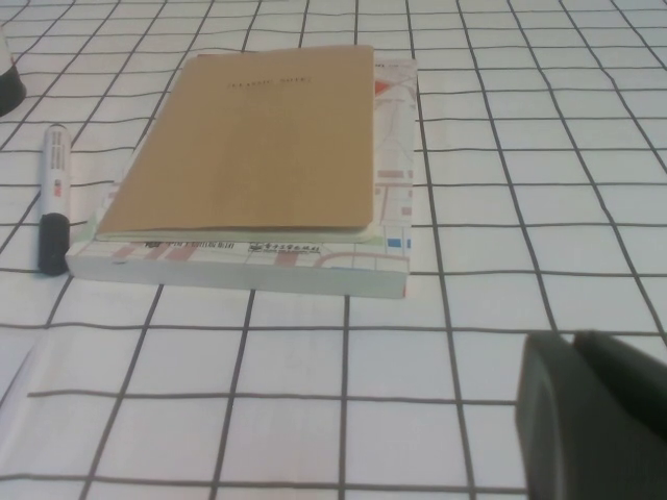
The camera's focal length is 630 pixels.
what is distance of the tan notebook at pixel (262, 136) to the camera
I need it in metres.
0.384 m
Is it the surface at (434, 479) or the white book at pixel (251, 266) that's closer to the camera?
The surface at (434, 479)
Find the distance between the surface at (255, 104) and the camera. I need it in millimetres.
415 mm
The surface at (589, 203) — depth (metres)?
0.366 m
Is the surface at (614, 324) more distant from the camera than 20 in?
No
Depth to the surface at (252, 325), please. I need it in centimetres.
30.4 cm
